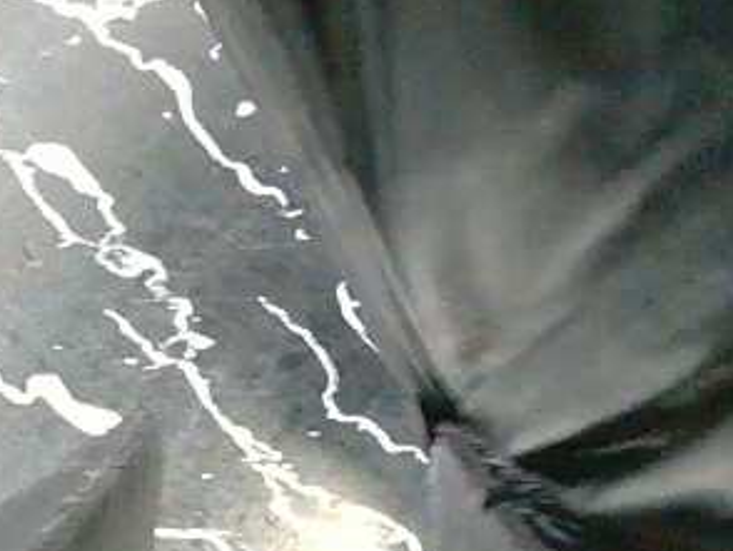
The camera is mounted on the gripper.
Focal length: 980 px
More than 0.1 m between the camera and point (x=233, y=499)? Yes
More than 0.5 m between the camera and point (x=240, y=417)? No
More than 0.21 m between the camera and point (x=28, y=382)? Yes
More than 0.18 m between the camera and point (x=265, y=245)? Yes
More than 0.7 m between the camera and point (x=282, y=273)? No
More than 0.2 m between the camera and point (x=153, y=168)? Yes
